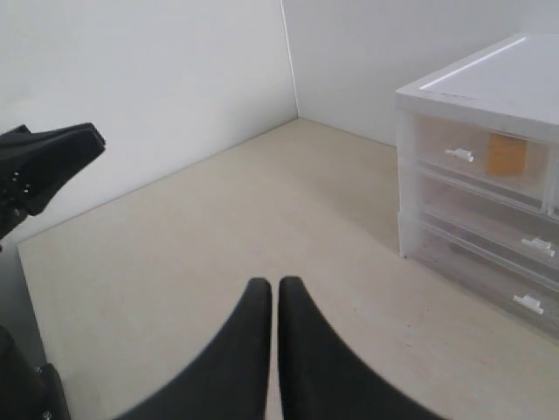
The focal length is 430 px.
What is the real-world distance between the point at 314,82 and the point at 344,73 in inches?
4.71

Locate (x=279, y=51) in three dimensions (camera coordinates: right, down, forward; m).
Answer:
(0.002, -0.351, 1.079)

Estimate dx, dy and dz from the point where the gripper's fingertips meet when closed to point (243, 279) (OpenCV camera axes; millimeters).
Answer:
(-52, 99, 523)

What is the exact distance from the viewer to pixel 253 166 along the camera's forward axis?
0.996m

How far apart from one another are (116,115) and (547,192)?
775 mm

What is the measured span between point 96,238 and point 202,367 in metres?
0.829

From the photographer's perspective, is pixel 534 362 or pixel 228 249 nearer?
pixel 534 362

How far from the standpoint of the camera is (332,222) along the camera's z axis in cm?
73.4

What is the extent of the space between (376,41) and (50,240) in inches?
29.48

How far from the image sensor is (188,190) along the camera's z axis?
37.19 inches

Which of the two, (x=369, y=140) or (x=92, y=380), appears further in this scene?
(x=369, y=140)

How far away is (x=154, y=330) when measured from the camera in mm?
582

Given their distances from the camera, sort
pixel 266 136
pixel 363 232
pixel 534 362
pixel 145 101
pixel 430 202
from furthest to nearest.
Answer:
pixel 266 136 > pixel 145 101 > pixel 363 232 > pixel 430 202 > pixel 534 362

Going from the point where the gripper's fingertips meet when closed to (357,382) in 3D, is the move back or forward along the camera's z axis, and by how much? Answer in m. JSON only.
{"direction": "back", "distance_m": 0.051}

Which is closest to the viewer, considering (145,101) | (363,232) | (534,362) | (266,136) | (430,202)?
(534,362)

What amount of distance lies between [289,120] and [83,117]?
53.0 cm

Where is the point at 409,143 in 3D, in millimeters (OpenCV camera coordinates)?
(161, -60, 529)

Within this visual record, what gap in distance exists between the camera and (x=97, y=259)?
0.763m

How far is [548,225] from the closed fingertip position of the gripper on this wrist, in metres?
0.400

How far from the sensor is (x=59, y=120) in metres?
0.831

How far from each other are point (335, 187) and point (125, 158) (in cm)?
45.8

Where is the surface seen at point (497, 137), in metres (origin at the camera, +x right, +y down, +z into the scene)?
(0.220, -0.054, 0.436)

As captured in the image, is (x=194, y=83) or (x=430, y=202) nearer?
(x=430, y=202)

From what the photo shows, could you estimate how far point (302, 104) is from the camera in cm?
114.6

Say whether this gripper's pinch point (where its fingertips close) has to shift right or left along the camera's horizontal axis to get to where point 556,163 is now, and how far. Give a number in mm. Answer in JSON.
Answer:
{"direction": "right", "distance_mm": 248}

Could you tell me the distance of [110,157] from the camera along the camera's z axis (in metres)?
0.915

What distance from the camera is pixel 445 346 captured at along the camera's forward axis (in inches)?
19.05
